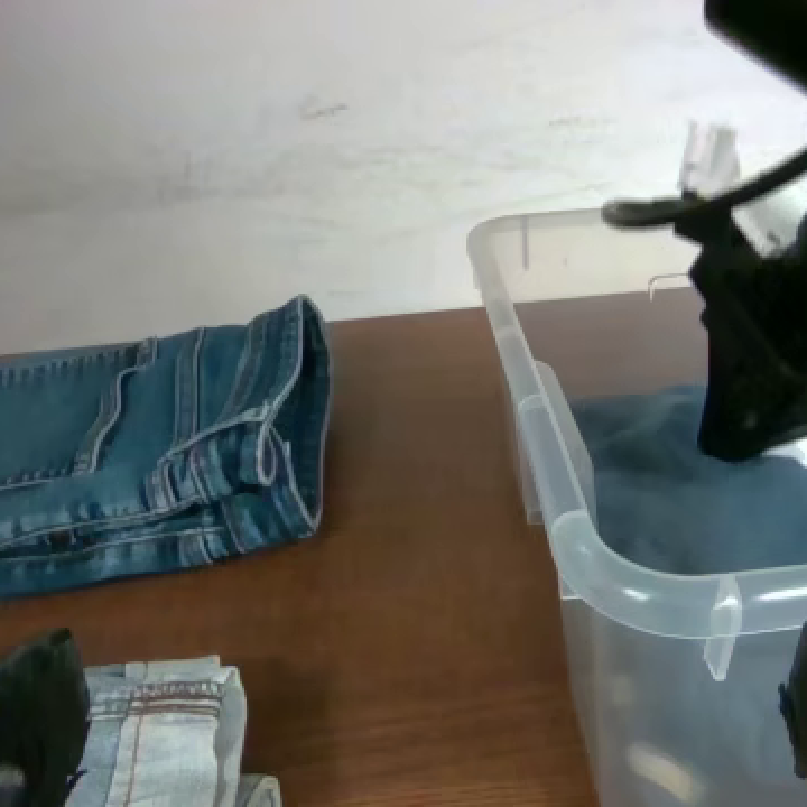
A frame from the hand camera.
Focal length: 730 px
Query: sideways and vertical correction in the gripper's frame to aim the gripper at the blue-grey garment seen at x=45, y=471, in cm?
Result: left 21.3 centimeters, then down 13.0 centimeters
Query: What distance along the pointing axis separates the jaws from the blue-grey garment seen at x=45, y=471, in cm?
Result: about 26.0 centimeters
